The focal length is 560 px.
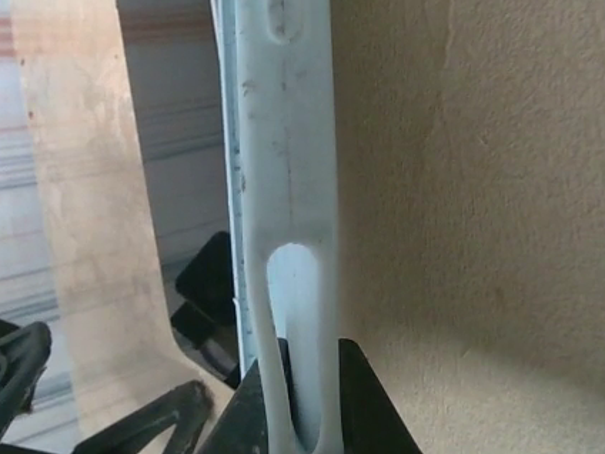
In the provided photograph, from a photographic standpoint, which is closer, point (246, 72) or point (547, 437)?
point (246, 72)

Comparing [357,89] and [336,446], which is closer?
[336,446]

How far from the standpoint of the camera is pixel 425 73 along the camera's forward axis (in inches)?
3.88

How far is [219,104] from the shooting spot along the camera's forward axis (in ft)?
0.52

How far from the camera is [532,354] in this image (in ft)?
0.31

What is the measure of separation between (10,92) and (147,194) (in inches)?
11.84

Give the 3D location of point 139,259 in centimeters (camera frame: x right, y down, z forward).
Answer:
(-7.2, 1.4, 25.0)

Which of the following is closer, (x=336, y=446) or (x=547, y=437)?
(x=336, y=446)

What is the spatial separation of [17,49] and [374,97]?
354mm

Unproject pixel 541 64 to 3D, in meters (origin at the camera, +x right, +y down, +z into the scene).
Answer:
(0.036, -0.024, 0.081)

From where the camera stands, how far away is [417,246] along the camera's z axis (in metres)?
0.11

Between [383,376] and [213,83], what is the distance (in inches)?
3.62

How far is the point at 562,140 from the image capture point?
0.08 meters

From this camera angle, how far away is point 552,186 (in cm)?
8.4

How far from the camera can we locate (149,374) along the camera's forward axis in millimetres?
270

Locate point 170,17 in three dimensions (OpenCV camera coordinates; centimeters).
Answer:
(-4.1, -6.5, 17.1)

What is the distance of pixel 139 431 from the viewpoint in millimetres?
219

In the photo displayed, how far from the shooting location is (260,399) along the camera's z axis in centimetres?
7.6

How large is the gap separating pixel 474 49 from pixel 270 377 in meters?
0.06

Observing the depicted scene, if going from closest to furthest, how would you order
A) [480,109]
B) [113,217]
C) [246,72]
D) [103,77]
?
1. [246,72]
2. [480,109]
3. [103,77]
4. [113,217]

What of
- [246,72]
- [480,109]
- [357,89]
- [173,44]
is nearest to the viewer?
[246,72]

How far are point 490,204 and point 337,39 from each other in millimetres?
49
